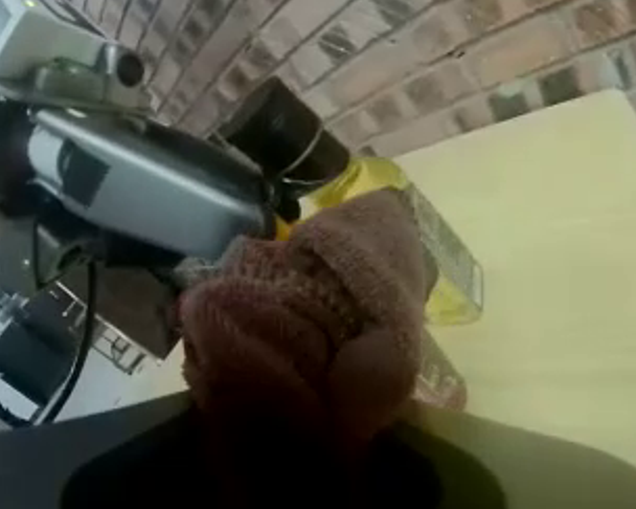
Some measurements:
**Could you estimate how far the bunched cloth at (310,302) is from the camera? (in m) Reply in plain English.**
Along the camera's viewing axis, the bunched cloth at (310,302) is 0.071 m out.

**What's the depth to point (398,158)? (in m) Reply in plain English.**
Point (398,158) sits 0.494 m from the camera.

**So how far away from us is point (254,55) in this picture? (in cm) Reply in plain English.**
The distance from the camera to point (254,55) is 45.8 cm.

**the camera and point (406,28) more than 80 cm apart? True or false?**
false

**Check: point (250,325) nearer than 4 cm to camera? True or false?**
false

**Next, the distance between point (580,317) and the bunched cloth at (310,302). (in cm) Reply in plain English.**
From point (580,317) to the bunched cloth at (310,302) it is 19.6 cm.

